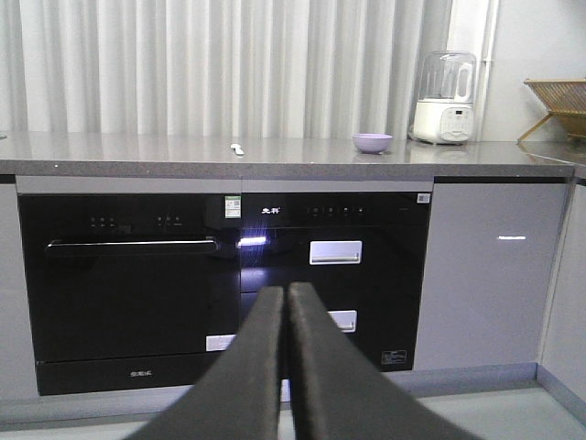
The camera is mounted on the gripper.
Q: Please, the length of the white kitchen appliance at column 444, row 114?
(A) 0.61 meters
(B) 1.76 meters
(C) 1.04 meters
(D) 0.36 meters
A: D
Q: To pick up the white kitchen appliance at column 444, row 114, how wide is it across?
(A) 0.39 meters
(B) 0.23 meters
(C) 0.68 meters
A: B
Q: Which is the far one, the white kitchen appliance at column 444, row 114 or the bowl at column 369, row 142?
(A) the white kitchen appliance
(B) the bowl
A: A
